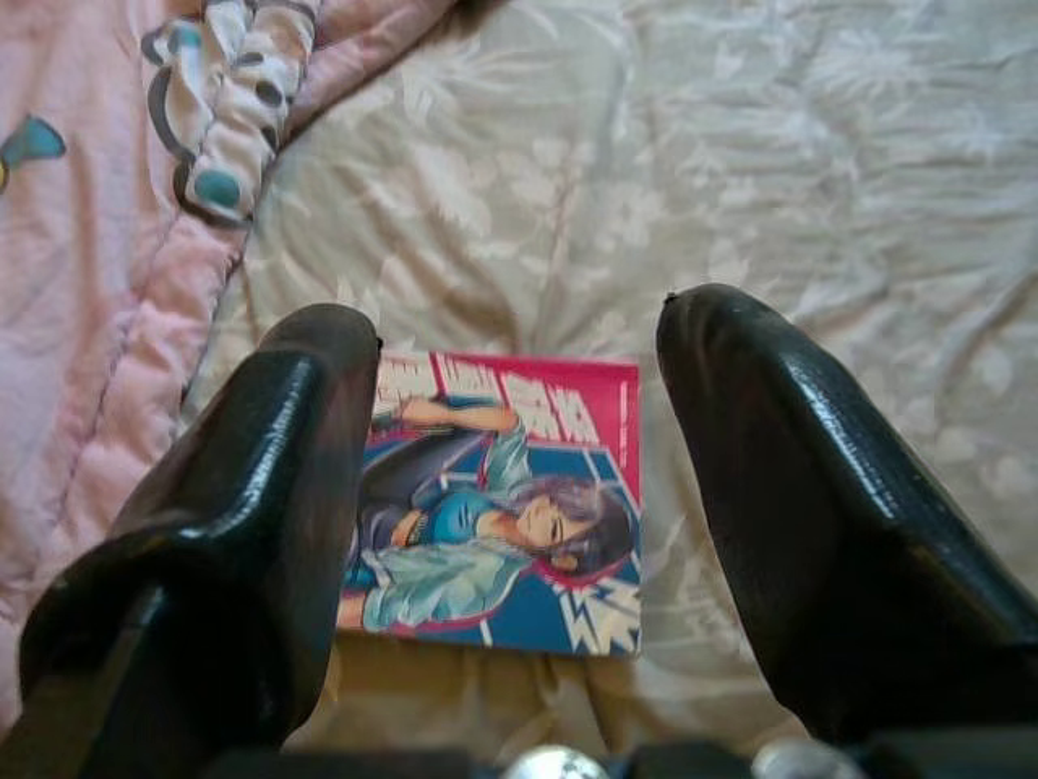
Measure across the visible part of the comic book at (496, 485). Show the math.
True size ≈ 14.7 cm
Endpoints: (488, 646), (504, 357)
Apparent size = √((504 − 488)² + (646 − 357)²) = 289 px
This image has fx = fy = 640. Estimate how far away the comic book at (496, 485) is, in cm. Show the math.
Distance from the camera = focal length × true size ÷ apparent size = 640 × 14.7 ÷ 289 = 32.6 cm
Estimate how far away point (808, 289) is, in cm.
38.8
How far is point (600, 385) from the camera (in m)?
0.34
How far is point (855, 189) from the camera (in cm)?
43.6
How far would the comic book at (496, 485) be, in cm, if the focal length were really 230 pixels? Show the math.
Distance from the camera = focal length × true size ÷ apparent size = 230 × 14.7 ÷ 289 = 11.7 cm
